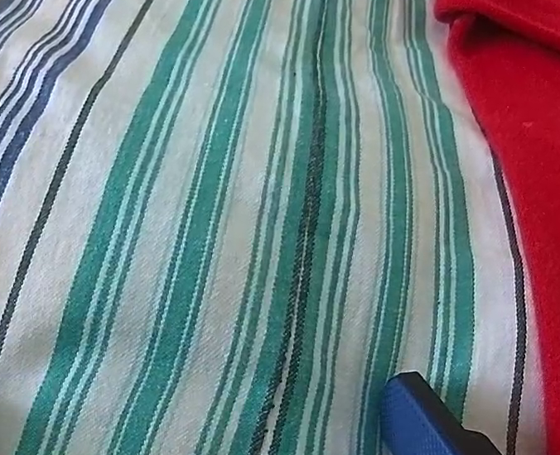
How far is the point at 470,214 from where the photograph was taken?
0.130 meters

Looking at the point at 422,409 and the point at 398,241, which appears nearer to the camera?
the point at 422,409

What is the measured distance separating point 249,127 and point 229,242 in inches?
1.44

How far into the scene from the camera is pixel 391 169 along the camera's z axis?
134 millimetres

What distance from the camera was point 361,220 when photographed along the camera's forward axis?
0.400ft

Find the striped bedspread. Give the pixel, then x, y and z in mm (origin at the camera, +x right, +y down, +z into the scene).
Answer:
(137, 146), at (-35, -21, 123)

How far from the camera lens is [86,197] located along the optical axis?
112 mm

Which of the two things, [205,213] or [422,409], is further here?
[205,213]

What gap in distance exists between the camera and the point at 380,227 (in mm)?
122

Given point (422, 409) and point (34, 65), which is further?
point (34, 65)

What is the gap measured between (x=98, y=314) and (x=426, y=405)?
0.219 feet

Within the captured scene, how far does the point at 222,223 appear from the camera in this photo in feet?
0.375

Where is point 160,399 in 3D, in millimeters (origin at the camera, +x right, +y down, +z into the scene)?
(-22, 33, 91)

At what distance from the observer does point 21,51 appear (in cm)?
13.8

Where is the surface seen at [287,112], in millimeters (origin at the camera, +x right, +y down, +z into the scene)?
(3, -31, 138)

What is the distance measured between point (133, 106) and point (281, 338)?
7.4 centimetres

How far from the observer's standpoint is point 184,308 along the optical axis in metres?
0.102

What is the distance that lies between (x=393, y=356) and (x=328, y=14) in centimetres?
12.6
